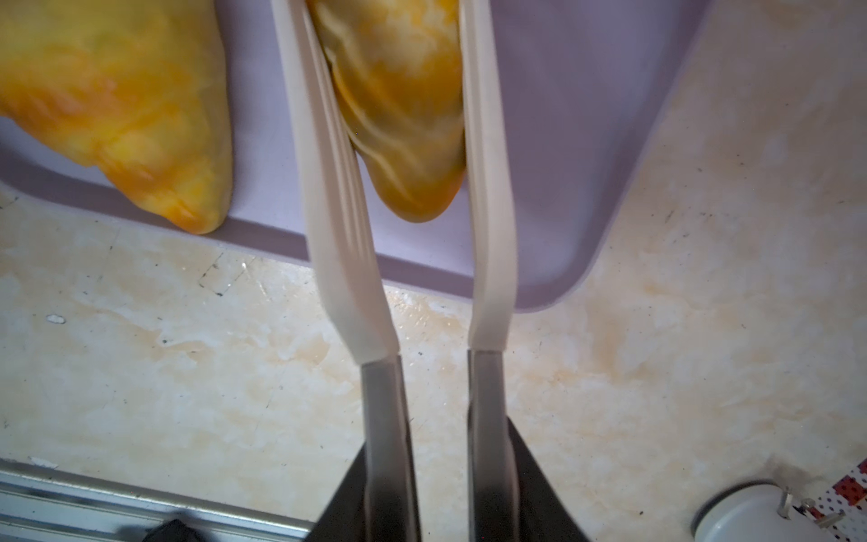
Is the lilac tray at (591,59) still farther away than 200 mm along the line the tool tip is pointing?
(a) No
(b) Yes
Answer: a
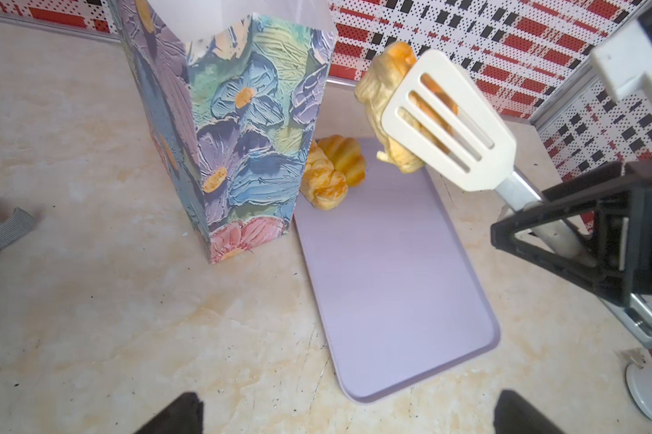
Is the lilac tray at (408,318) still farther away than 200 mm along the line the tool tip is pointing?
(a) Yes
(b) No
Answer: a
